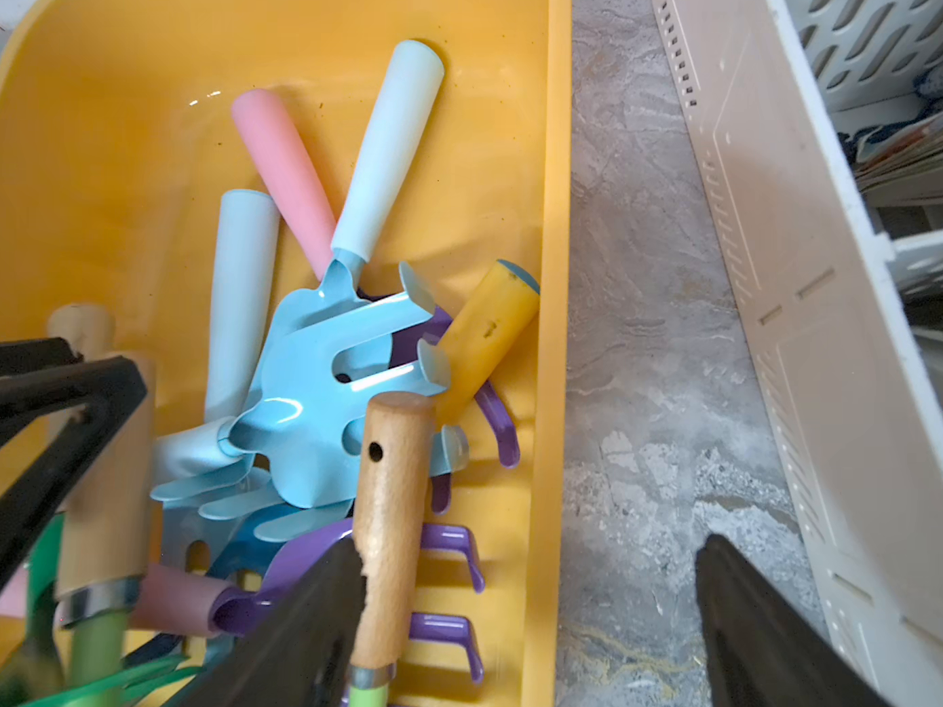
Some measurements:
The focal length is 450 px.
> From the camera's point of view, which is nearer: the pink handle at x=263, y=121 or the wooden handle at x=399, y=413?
The wooden handle, it seems.
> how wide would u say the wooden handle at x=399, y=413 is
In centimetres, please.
About 2.1 centimetres.
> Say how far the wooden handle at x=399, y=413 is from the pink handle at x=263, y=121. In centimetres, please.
15.8 centimetres or so.
